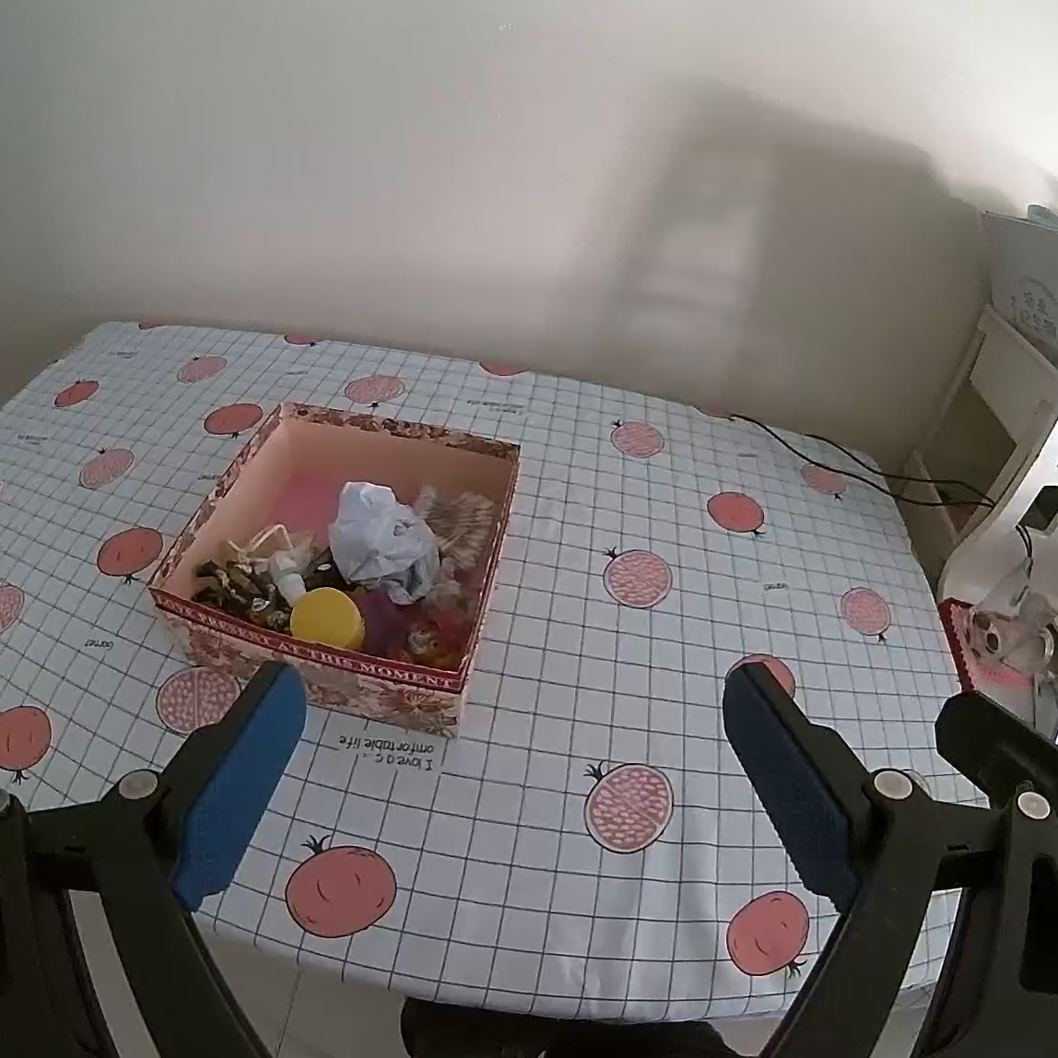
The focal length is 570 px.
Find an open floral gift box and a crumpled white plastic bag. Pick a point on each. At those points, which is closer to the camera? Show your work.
Open floral gift box: pixel (320, 680), depth ≈ 35.0 cm
Crumpled white plastic bag: pixel (381, 539), depth ≈ 41.8 cm
Comparison: 35.0 < 41.8
Closer: open floral gift box
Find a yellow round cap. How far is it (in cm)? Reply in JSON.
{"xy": [327, 617], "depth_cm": 34.4}
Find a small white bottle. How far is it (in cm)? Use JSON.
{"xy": [283, 572], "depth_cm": 39.6}
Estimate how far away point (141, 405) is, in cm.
61.0
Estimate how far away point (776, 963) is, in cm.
26.8
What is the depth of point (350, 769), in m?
0.354
